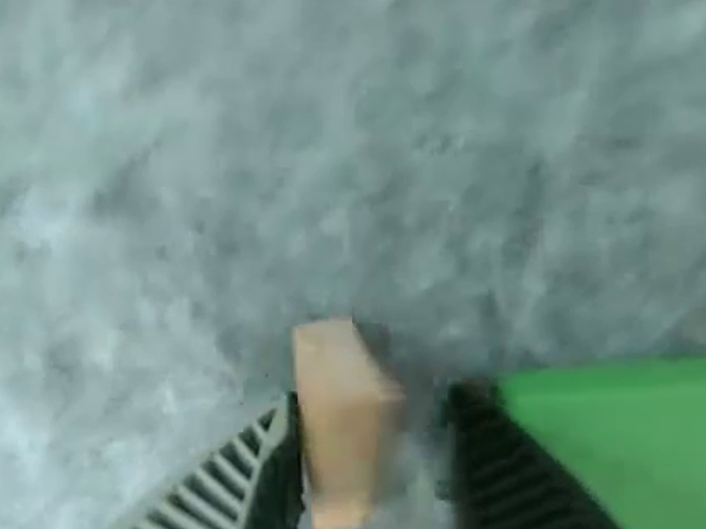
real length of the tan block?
Probably 2.9 cm.
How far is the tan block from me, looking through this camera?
It's roughly 10.0 cm from the lens.
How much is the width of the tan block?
It's about 1.3 cm across.
